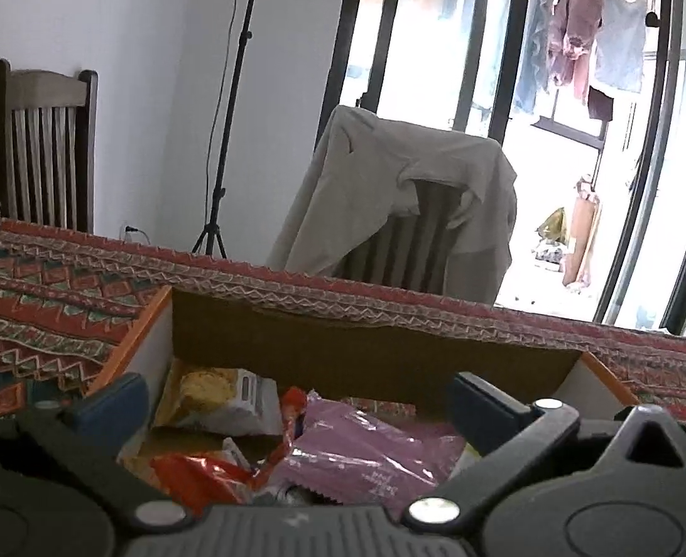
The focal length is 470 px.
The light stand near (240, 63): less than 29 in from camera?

No.

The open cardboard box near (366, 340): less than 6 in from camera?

No.

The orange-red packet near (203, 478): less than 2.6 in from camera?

No.

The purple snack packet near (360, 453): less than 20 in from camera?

Yes.

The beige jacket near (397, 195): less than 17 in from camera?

No.

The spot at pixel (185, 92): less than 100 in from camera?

Yes.

